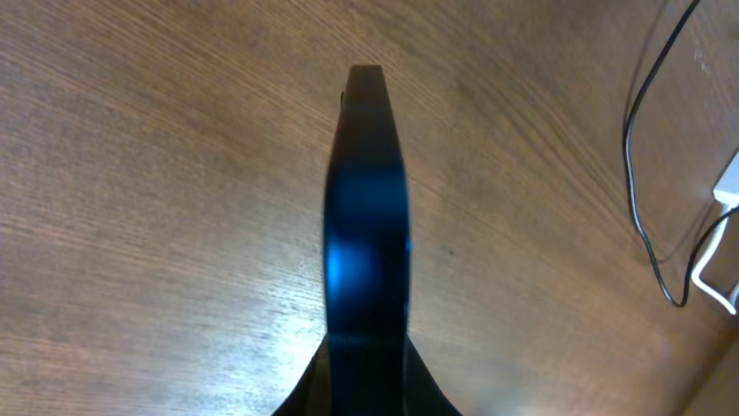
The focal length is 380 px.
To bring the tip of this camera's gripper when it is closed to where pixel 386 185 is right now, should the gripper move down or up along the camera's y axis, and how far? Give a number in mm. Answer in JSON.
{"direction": "up", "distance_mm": 37}

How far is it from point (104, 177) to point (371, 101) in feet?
0.526

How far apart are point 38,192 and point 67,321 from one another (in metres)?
0.069

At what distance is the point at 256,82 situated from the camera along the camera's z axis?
19.0cm

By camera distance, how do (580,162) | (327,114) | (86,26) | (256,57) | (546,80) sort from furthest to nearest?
(580,162), (546,80), (327,114), (256,57), (86,26)

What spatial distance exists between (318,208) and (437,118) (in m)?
0.097

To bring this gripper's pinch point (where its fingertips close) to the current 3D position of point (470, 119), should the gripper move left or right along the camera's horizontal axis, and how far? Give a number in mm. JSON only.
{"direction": "right", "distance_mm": 70}

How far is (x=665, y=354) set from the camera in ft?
1.925

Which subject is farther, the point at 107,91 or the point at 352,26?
the point at 352,26

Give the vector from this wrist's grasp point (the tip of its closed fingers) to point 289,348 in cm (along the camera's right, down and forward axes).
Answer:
(-5.5, 6.2, 16.2)

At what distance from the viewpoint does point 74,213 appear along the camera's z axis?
0.574 ft

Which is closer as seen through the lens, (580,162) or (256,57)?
(256,57)

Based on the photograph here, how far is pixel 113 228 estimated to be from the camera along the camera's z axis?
18.4 cm

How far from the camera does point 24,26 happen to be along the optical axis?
0.147 meters

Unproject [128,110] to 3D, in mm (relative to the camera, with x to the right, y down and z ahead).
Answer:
(-111, -45, 170)

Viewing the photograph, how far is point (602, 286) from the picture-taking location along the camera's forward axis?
0.420 meters

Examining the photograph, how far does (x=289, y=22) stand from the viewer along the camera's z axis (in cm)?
18.7

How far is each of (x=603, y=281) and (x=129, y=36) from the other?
0.473 meters

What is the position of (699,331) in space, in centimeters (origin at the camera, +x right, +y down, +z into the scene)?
(54.7, 20.3, 61.7)

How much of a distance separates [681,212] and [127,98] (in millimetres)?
559

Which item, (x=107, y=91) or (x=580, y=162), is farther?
(x=580, y=162)

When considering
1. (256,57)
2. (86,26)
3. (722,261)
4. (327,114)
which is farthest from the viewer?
(722,261)

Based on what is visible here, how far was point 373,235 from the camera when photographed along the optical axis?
51 mm

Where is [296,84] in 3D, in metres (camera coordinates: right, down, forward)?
(-0.039, -0.066, 0.199)

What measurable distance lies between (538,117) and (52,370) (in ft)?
1.133

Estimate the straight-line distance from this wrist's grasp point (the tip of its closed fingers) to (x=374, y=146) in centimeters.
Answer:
5.6

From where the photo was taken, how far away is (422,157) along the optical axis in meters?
0.250
